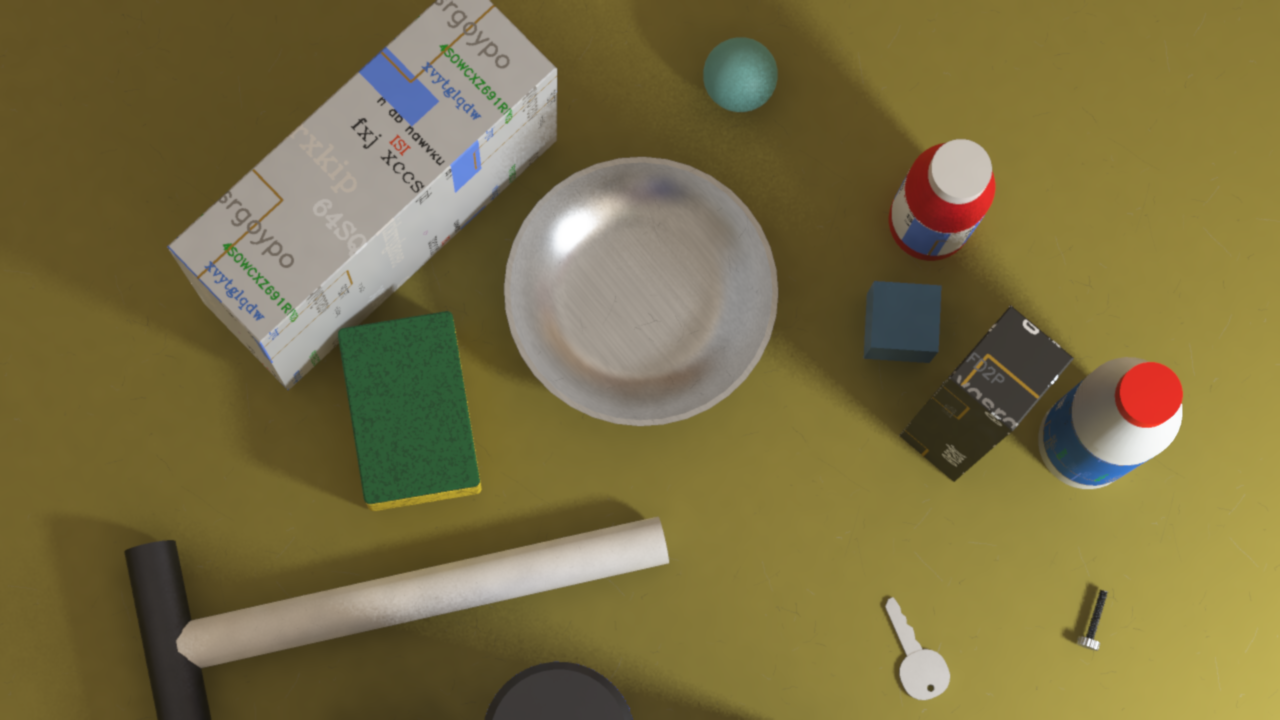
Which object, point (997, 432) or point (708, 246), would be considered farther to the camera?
point (708, 246)

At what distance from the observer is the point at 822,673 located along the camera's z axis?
57.91 inches

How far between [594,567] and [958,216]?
0.851ft

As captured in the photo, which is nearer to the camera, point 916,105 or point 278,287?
point 278,287

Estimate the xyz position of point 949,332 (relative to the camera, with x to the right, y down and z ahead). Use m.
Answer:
(0.165, -0.015, 1.503)

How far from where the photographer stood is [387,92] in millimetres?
1366

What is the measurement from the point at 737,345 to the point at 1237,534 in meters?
0.28

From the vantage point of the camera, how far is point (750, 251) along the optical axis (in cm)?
148.5

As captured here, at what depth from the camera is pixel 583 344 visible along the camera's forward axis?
149.2 centimetres

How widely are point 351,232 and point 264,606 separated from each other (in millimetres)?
218

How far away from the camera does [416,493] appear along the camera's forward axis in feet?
4.73

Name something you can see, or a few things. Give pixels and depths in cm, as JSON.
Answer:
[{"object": "bottle", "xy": [1111, 422], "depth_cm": 135.9}, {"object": "box", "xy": [372, 184], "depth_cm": 135.8}]

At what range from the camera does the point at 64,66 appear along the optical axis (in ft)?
4.96

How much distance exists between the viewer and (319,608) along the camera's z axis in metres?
1.44

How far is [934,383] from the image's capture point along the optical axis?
4.915ft

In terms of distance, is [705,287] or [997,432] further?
[705,287]

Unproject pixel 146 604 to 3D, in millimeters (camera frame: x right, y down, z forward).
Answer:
(-253, 125, 1441)

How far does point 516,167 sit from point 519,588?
0.730 ft
